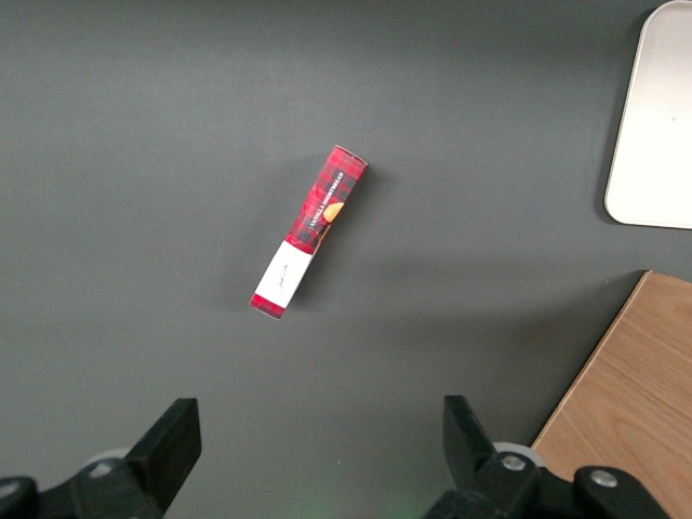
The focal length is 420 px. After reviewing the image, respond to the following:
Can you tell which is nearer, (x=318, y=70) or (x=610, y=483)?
(x=610, y=483)

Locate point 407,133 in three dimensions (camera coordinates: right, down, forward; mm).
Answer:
(71, -161, 512)

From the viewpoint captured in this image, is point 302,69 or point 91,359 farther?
point 91,359

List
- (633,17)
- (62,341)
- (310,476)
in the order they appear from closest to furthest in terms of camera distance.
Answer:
(633,17) < (62,341) < (310,476)

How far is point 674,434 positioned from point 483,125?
39.0 centimetres

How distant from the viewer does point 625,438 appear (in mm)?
485

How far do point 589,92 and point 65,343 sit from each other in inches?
29.96

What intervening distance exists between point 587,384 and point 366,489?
1.201 feet

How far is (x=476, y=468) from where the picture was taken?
10.3cm

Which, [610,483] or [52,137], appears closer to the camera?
[610,483]

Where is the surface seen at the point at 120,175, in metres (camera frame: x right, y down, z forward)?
(-0.288, -0.113, 0.526)

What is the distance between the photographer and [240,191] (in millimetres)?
531

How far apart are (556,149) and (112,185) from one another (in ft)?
1.830

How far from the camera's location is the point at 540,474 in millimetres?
97

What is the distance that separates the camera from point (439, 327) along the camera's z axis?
58.2 cm

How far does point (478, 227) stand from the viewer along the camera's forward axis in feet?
1.784

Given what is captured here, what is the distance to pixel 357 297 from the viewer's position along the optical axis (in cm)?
57.0

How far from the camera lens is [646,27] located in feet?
1.565

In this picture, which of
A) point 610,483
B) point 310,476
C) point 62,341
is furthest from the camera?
point 310,476

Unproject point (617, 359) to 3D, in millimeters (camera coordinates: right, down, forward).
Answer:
(347, 122, 538)

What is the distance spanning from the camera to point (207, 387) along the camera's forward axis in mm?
611

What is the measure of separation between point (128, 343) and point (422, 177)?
46.2 centimetres

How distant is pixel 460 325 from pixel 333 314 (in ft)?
0.579
